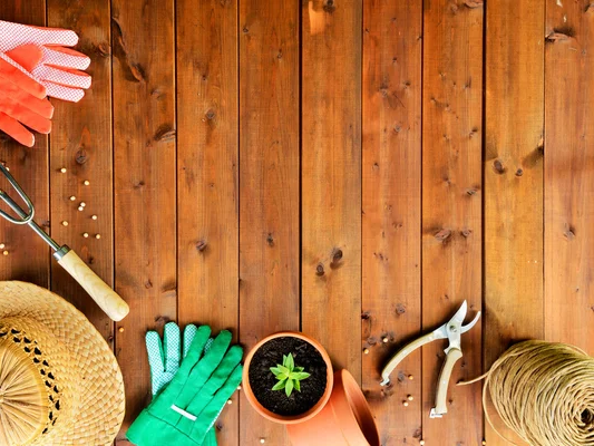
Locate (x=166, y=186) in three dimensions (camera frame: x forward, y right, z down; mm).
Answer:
(1080, -269, -75)

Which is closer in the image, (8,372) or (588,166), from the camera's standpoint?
(8,372)

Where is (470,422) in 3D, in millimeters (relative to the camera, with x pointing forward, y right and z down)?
(1120, 367, 420)

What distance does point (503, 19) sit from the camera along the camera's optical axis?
1116 mm

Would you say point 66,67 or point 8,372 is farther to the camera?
point 66,67

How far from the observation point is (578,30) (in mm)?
1128

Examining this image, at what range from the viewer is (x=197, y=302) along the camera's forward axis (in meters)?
1.09

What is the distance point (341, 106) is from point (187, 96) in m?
0.32

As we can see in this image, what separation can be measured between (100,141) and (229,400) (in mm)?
595

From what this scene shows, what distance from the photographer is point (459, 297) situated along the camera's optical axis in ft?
3.67

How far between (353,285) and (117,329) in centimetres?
50

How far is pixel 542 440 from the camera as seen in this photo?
3.20 feet

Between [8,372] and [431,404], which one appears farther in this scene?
[431,404]

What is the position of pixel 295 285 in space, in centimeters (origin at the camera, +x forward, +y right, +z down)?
(110, 0, 13)

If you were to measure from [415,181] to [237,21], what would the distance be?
0.49 meters

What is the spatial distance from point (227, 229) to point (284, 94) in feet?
0.99

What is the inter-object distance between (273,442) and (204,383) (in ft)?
0.64

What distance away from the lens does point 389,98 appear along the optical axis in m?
1.10

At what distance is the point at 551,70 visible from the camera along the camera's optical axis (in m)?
1.12

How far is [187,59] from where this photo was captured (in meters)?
1.08

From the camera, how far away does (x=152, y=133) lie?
1.08 metres
